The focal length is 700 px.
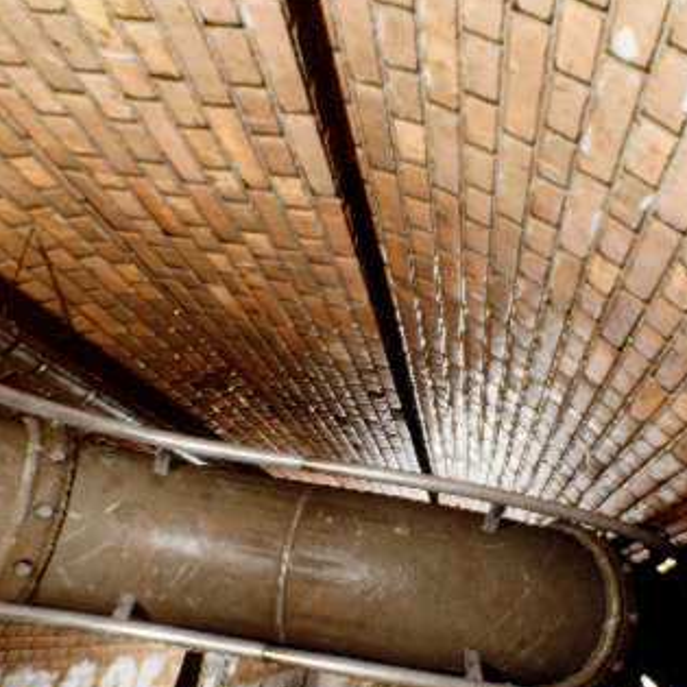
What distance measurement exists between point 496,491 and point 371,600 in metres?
0.44

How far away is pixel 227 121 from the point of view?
69.2 inches

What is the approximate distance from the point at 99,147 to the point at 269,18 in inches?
29.3

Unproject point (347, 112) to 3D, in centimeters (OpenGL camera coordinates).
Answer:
(2, 54, -180)

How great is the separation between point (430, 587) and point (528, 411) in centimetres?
141

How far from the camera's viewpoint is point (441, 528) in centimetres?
184

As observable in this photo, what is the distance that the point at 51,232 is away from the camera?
104 inches

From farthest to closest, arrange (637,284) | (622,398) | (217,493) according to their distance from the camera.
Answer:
(622,398), (217,493), (637,284)

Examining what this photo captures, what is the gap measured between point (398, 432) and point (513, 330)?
73.5 inches

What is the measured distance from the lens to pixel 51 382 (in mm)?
2661

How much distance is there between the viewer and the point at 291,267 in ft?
7.84

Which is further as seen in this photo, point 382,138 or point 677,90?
point 382,138

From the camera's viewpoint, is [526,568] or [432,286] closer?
[526,568]

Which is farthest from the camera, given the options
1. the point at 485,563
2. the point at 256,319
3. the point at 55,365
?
the point at 256,319

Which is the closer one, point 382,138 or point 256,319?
point 382,138

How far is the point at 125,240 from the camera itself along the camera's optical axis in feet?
8.14

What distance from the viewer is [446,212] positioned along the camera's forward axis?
6.52 ft

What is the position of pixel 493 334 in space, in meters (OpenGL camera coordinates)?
(0.56, 0.02, -2.52)

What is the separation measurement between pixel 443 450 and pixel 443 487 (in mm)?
2902

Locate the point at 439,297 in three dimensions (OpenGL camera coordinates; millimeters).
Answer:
(354, 148, -2508)

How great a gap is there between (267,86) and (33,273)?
161 centimetres

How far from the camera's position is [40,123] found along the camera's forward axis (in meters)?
1.95

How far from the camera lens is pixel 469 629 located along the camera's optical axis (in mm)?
1733
